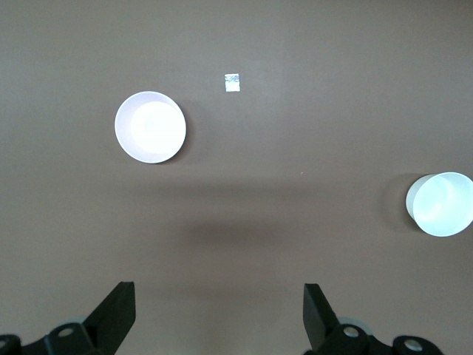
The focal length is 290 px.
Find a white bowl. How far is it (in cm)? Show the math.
Location: (440, 203)
Opposite edges: (439, 174), (439, 236)
Span in pixels = 236 - 174 = 62 px
Real span ≈ 11.6 cm
Depth = focal length × real span / span in pixels = 290 × 11.6 / 62 = 54.3 cm
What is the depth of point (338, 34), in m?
0.495
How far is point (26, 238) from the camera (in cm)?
56.8
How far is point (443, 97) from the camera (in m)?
0.514
